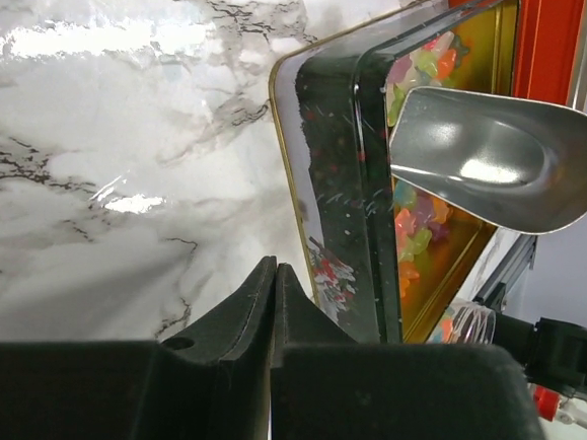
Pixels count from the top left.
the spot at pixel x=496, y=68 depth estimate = 0.273m.
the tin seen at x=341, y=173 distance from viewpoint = 0.170m.
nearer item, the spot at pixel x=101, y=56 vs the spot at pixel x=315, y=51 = The spot at pixel x=101, y=56.
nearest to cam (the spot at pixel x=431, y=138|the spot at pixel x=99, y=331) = The spot at pixel x=99, y=331.
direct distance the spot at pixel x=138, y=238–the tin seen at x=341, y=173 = 0.085m.
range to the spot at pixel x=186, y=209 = 0.153m.
